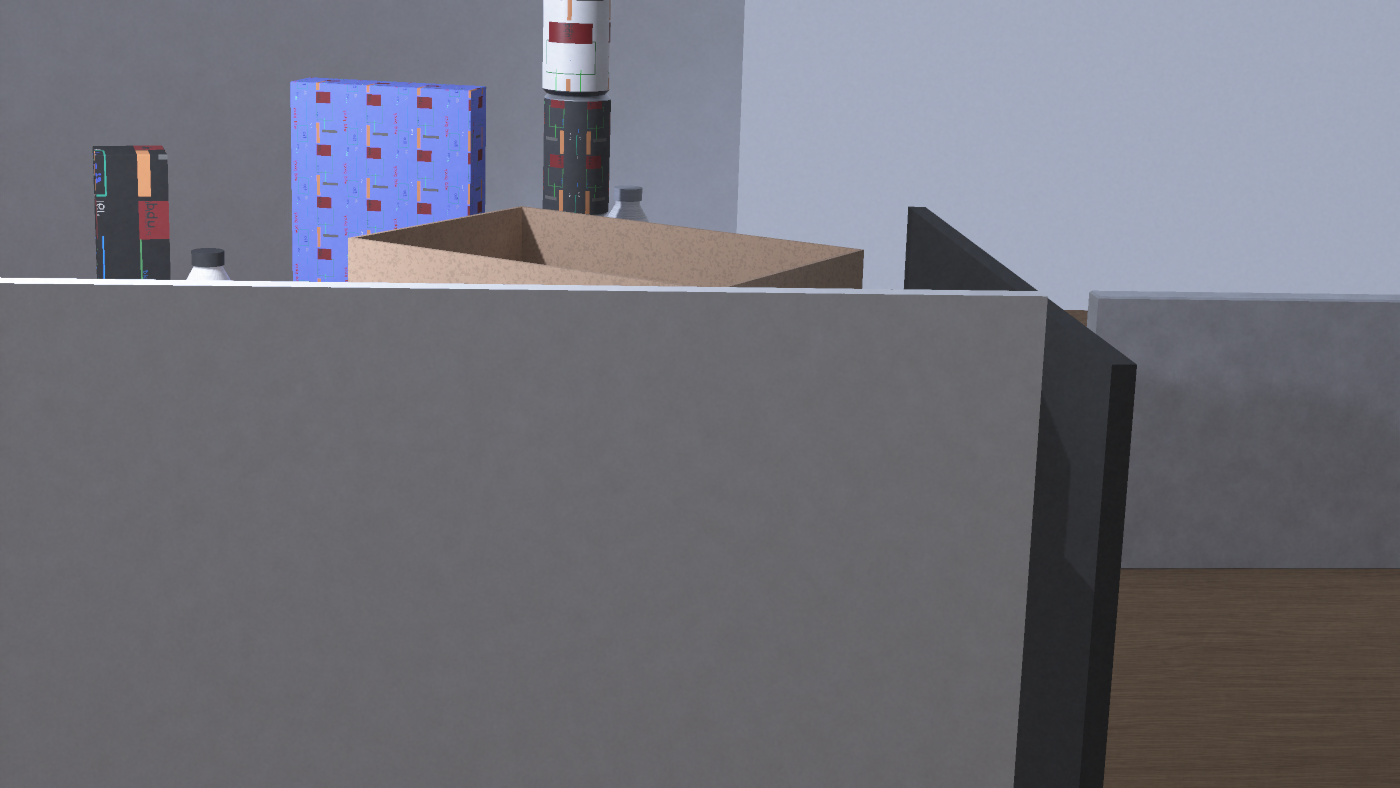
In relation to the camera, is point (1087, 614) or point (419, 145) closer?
point (1087, 614)

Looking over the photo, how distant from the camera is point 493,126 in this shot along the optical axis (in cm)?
680.2

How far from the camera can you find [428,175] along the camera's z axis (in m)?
2.160

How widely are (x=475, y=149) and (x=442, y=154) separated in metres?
0.034

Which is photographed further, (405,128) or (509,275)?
(405,128)

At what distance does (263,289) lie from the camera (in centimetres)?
150.5

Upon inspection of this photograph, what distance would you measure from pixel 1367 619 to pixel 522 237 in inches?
93.42

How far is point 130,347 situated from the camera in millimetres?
1505

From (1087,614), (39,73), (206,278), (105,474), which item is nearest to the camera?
(105,474)

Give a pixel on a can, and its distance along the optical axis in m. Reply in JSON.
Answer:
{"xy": [576, 153], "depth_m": 2.120}

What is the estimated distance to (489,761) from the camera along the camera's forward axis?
1.604 metres

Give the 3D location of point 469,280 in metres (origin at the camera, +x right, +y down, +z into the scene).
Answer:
(-0.198, -0.097, 1.849)

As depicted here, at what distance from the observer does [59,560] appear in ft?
5.038

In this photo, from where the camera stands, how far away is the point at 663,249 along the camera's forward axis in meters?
2.044

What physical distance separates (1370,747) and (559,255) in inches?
72.87

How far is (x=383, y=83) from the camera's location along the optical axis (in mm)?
2176

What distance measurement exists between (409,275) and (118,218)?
364 mm

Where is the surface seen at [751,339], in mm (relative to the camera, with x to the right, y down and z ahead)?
(37, -39, 1548)
